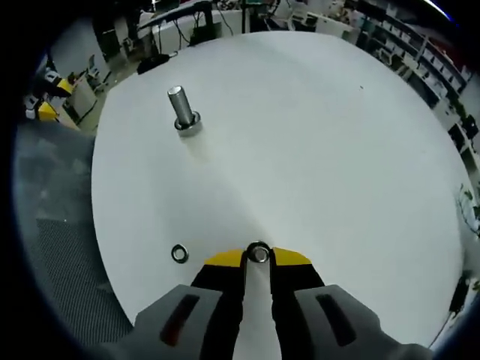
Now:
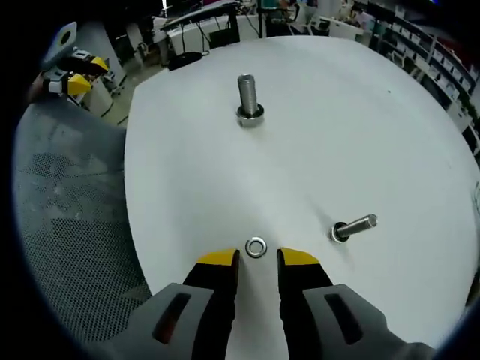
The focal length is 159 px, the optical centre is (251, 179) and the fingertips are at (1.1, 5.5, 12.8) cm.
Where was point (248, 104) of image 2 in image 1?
[182, 115]
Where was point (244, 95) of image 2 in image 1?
[177, 107]
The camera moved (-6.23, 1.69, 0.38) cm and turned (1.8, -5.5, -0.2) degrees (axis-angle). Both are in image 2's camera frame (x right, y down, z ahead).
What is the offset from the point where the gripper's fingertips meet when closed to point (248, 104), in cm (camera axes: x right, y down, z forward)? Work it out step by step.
Same point in image 1: (182, 115)
Lens distortion: too large to triangulate
Depth ≈ 17.5 cm
Right of the camera ≈ -0.4 cm
Down from the camera ≈ -9.0 cm
Offset = (right, down, depth) - fingertips = (-0.4, -9.0, 17.5) - (1.1, 5.5, 12.8) = (-1.5, -14.5, 4.7) cm
Would the fingertips close on that exact spot? no
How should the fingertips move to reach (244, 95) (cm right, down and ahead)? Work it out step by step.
Same point in image 1: (177, 107)
Lens distortion: too large to triangulate
Depth ≈ 16.4 cm
Right of the camera ≈ -0.8 cm
Down from the camera ≈ -9.6 cm
Offset = (right, down, depth) - fingertips = (-0.8, -9.6, 16.4) - (1.1, 5.5, 12.8) = (-1.9, -15.1, 3.6) cm
Would the fingertips close on that exact spot? no
